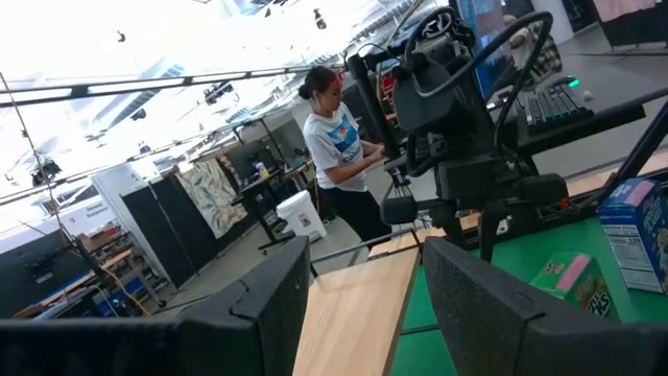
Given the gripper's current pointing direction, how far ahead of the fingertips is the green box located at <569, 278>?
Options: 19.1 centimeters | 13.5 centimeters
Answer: 19.1 centimeters
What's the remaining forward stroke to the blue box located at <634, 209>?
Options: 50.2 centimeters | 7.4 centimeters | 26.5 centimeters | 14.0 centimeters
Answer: 26.5 centimeters
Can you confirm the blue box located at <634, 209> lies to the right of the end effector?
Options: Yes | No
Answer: Yes
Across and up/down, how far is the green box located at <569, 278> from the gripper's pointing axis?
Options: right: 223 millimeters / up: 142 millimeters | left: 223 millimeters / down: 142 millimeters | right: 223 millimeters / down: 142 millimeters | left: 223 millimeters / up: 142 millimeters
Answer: right: 223 millimeters / down: 142 millimeters
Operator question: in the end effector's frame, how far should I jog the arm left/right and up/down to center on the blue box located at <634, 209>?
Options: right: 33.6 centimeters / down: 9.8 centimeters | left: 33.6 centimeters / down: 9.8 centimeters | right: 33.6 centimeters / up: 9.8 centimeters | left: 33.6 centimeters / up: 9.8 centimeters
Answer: right: 33.6 centimeters / down: 9.8 centimeters
